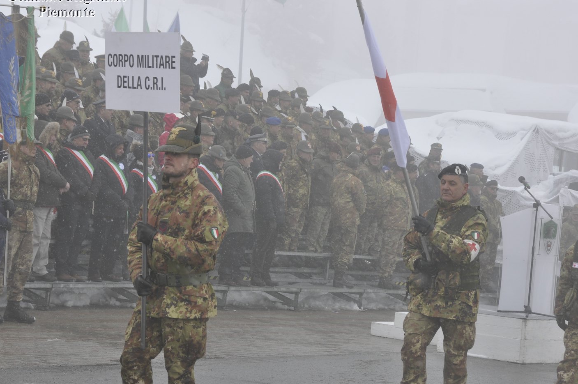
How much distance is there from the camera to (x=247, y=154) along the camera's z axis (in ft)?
41.0

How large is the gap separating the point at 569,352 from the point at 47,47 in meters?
13.5

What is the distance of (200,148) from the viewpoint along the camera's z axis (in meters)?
5.08

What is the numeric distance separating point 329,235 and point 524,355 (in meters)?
5.32

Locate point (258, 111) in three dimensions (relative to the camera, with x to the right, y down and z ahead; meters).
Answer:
(-0.62, -1.63, 15.45)

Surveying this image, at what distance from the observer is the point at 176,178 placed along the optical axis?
4999 mm

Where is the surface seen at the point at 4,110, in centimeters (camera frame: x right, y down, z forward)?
(-340, -97, 908)

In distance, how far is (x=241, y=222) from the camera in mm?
12242

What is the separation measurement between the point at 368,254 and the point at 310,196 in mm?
2357

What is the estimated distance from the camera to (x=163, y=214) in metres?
5.00

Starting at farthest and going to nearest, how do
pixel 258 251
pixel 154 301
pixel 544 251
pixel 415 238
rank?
pixel 258 251 → pixel 544 251 → pixel 415 238 → pixel 154 301

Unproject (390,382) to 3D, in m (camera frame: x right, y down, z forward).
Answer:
(1.09, 2.03, 8.15)

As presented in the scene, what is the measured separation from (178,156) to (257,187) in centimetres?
798

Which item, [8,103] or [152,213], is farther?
[8,103]

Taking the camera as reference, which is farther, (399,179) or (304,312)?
(399,179)

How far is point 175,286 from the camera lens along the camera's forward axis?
4.86 metres

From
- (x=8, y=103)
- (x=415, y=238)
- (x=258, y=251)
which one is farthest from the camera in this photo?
(x=258, y=251)

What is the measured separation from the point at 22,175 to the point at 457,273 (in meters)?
5.66

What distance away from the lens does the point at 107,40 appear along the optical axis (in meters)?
5.41

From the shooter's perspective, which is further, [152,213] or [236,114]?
[236,114]

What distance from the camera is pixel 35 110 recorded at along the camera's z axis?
10.6 m

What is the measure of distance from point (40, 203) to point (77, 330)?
188cm

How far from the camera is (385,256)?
604 inches
